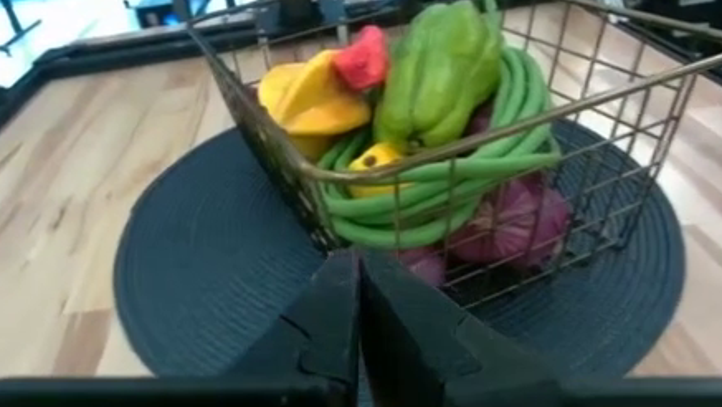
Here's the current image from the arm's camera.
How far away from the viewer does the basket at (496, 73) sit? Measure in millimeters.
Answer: 300 millimeters
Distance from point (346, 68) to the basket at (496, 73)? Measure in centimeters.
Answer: 9.1 centimeters
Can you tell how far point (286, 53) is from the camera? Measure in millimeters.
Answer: 680 millimeters
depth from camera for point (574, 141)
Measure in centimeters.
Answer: 44.1 centimeters
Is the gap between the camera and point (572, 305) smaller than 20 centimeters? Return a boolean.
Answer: False
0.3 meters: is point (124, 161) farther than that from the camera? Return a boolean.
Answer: True
